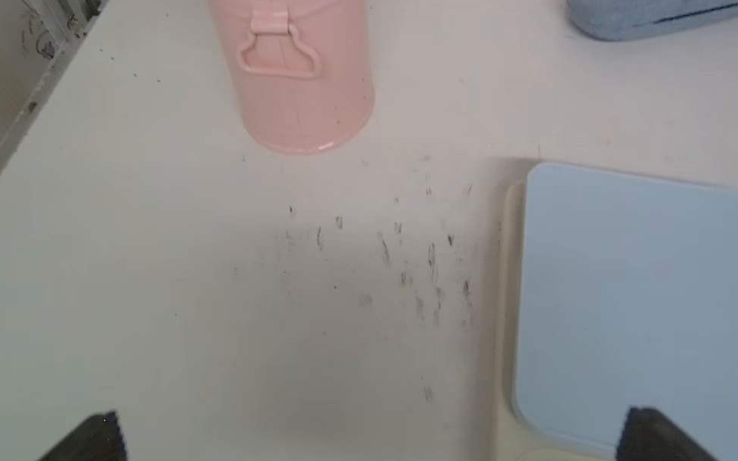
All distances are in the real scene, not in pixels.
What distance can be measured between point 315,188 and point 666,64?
10.30 inches

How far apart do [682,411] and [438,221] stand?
13.8cm

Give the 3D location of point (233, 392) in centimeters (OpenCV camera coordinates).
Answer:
(-6.4, 6.9, 25.6)

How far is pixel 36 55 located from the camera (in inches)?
17.29

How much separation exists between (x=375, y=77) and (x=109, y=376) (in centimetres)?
23.4

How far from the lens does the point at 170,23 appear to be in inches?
15.86

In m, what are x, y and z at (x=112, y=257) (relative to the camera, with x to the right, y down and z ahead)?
(-0.145, 0.012, 0.298)

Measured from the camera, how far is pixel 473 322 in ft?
0.864

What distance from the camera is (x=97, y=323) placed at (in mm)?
278

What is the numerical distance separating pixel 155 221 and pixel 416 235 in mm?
154

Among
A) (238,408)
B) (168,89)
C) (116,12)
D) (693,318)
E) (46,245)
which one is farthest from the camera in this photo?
(116,12)

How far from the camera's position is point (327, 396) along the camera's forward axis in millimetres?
252

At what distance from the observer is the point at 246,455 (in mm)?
242

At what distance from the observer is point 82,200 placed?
0.318 metres

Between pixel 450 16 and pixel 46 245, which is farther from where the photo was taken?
pixel 450 16

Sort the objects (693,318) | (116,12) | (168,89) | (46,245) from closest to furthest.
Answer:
(693,318) < (46,245) < (168,89) < (116,12)

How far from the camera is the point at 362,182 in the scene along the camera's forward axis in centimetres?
31.2

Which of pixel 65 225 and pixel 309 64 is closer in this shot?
pixel 309 64

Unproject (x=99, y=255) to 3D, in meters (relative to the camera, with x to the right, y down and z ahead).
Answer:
(-0.153, 0.011, 0.298)

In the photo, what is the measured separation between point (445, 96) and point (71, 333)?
25.6cm

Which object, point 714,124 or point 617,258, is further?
point 714,124

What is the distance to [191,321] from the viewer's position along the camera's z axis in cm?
27.5

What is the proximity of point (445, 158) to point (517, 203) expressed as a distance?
0.064 meters
